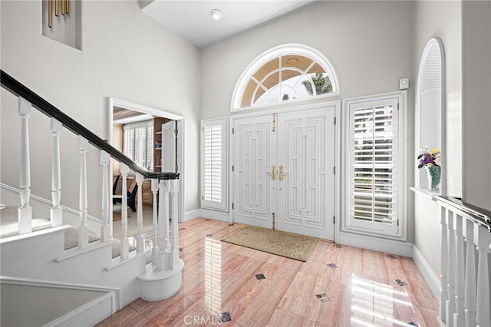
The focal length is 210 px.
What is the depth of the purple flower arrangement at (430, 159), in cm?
199.3
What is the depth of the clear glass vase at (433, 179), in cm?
200.8
